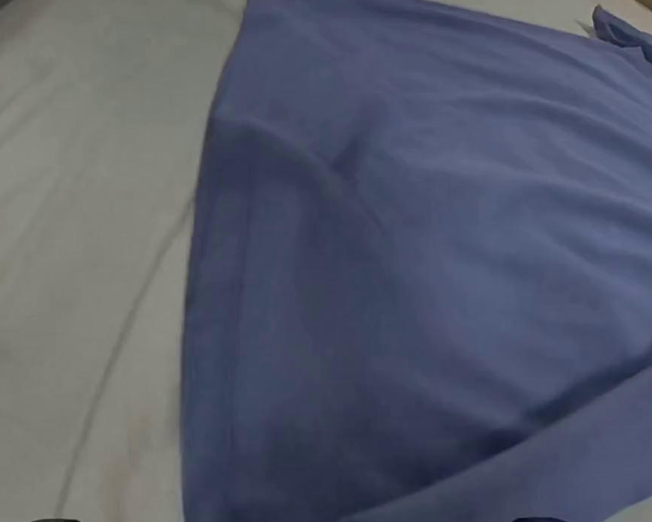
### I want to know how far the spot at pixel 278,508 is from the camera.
5 in.

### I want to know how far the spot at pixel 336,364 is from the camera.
6 in.

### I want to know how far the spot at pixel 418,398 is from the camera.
6 in.

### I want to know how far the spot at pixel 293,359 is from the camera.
6 in.

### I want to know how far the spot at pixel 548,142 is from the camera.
10 in.

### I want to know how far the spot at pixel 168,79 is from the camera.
11 in.

